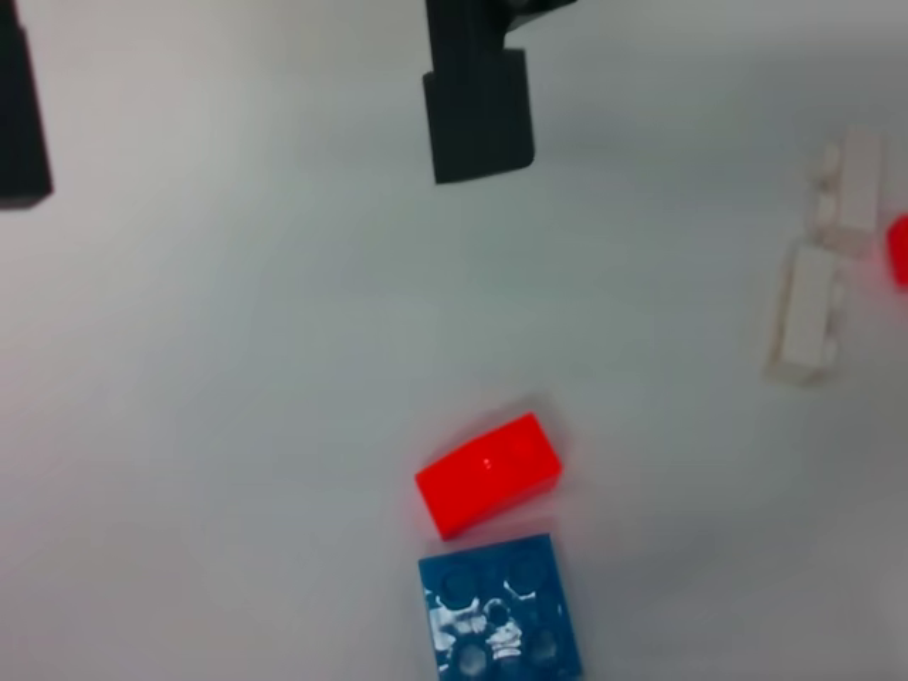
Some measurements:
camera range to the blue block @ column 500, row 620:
188 millimeters
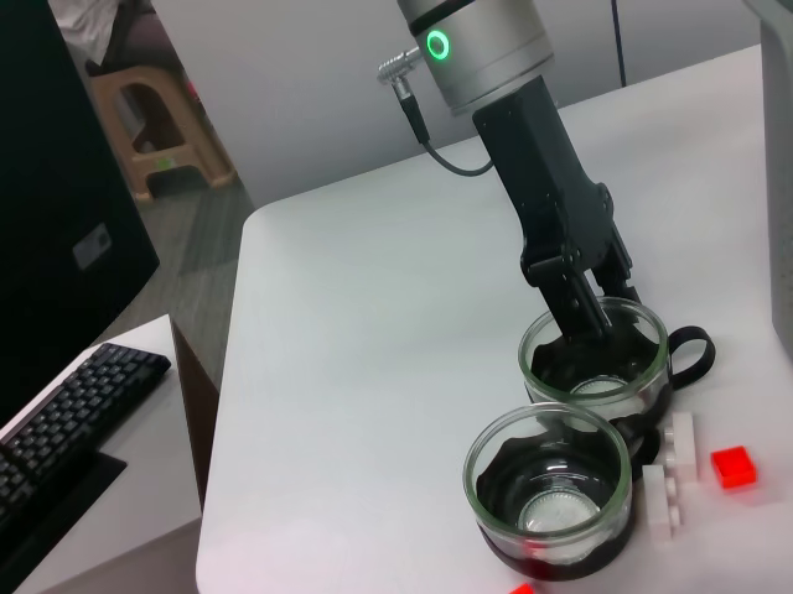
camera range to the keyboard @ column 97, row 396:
840 millimeters
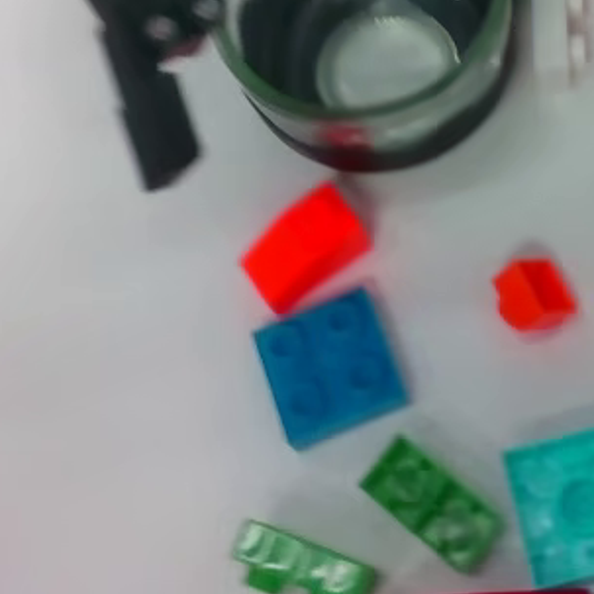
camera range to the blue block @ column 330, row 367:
291 millimeters
